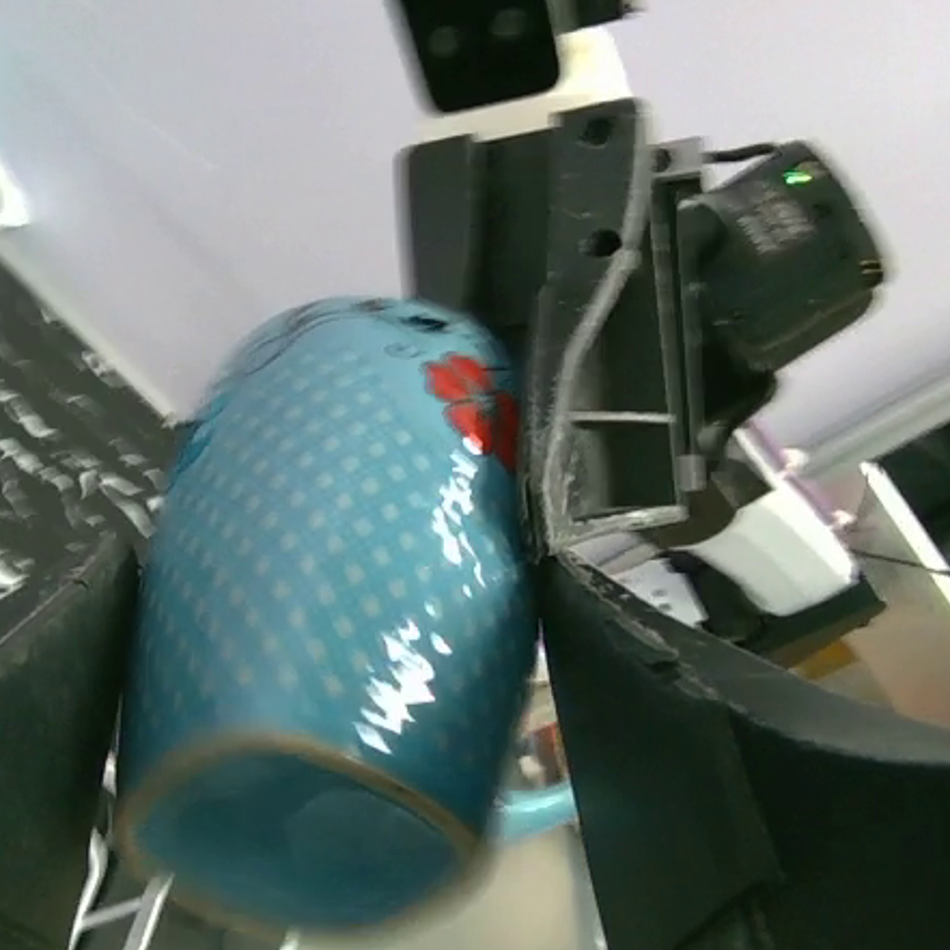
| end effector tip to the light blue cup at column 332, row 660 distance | 1.5 inches |
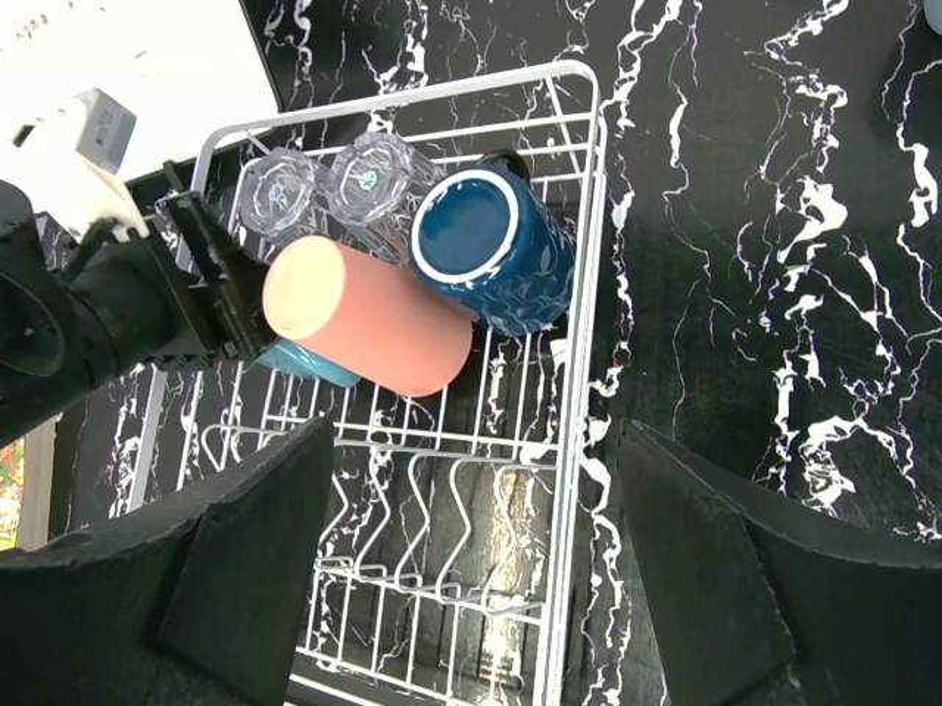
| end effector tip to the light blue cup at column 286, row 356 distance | 11.9 inches |
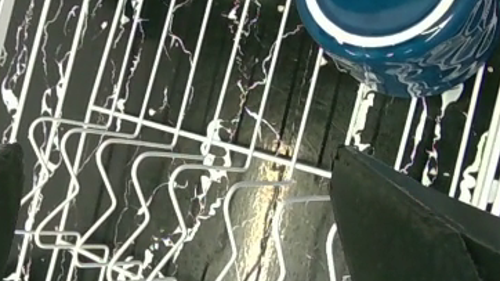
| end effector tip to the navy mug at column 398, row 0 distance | 5.6 inches |
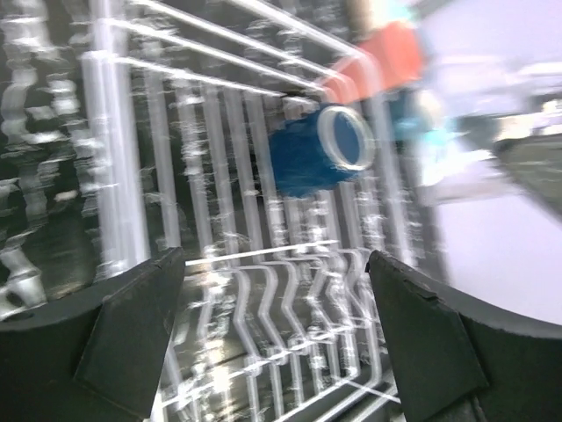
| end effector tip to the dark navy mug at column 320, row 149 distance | 8.3 inches |
